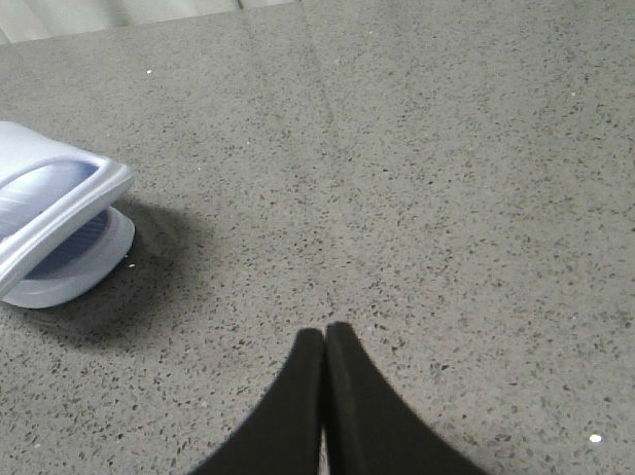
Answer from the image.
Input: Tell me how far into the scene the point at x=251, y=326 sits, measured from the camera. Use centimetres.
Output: 25.4 cm.
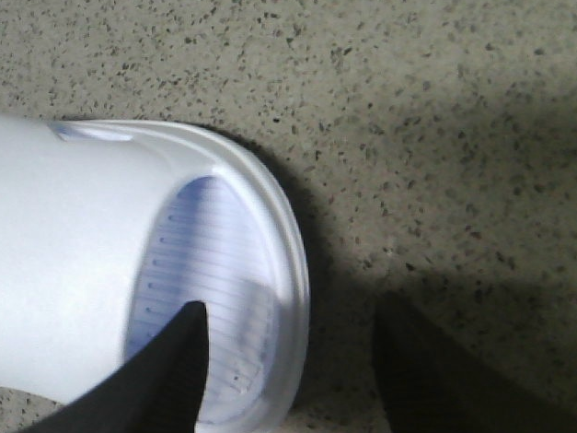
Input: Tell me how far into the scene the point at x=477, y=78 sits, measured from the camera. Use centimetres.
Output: 14.0 cm.
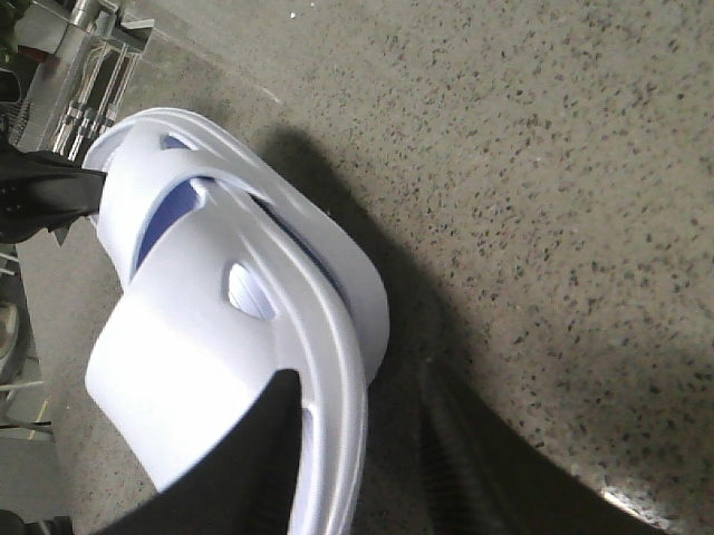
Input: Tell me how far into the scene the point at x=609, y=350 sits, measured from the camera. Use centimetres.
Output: 17.3 cm.
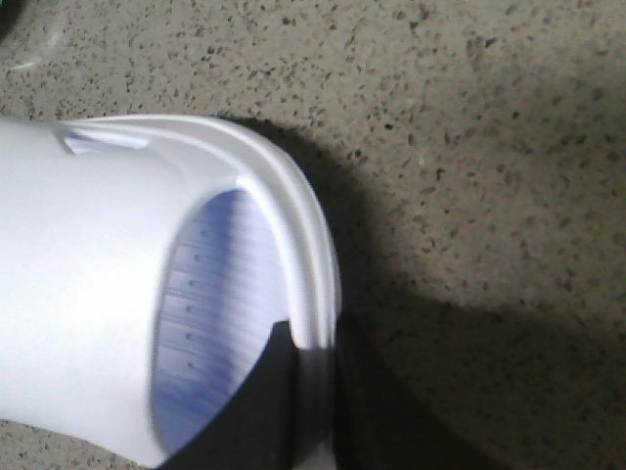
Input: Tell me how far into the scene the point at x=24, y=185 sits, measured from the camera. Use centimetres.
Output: 14.6 cm.
